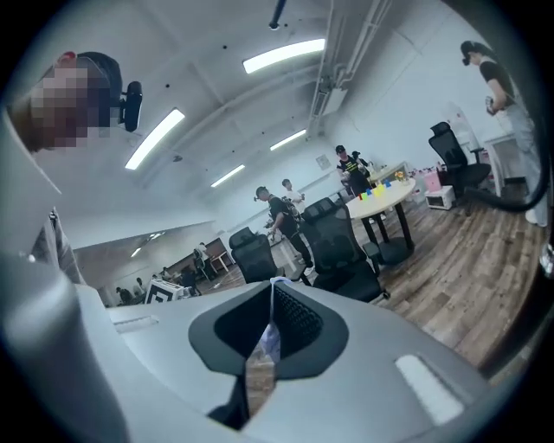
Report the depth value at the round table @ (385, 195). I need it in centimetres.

I'd estimate 108.4 cm.

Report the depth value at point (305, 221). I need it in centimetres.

I'd estimate 134.5 cm.

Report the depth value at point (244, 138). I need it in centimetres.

I'd estimate 325.7 cm.

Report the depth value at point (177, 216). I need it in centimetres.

I'd estimate 325.4 cm.

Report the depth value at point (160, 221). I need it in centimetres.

I'd estimate 258.2 cm.

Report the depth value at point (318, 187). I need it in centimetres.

I'd estimate 473.6 cm.

